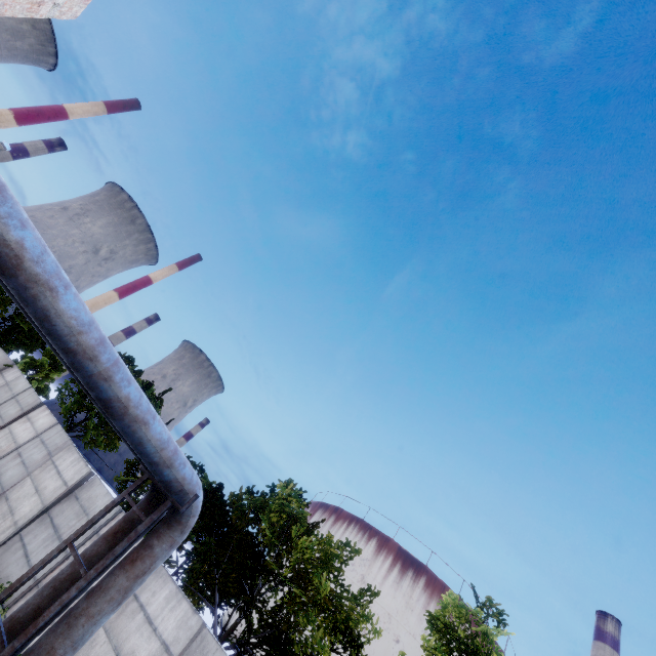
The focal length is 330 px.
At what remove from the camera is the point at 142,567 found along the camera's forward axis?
5.81m

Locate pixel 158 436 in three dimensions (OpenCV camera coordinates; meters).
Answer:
(-2.84, 1.81, 5.49)

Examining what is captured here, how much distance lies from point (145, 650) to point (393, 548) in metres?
69.4

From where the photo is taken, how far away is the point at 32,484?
1418cm

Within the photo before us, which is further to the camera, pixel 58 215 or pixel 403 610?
pixel 58 215

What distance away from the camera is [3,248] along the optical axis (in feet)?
11.9

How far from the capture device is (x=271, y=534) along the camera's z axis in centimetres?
1177

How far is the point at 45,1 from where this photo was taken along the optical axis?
11141 millimetres

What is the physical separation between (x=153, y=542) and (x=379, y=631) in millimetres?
9717

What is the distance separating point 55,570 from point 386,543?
6912 centimetres

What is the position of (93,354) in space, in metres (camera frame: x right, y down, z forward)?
(-3.21, 0.36, 4.50)

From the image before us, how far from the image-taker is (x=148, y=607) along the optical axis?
31.3 feet

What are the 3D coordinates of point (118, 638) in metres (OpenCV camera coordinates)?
(-5.79, 8.56, 9.05)

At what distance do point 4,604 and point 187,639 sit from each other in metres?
6.67

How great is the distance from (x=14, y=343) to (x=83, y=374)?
1229 inches

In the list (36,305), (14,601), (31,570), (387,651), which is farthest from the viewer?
(387,651)

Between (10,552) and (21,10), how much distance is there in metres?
19.1

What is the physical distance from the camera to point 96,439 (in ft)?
68.6

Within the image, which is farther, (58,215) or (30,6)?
(58,215)

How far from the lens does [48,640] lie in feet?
16.5

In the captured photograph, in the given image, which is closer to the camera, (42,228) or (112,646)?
(112,646)

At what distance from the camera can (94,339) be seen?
449cm

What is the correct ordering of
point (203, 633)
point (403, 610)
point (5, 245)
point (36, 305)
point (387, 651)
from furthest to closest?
point (403, 610), point (387, 651), point (203, 633), point (36, 305), point (5, 245)
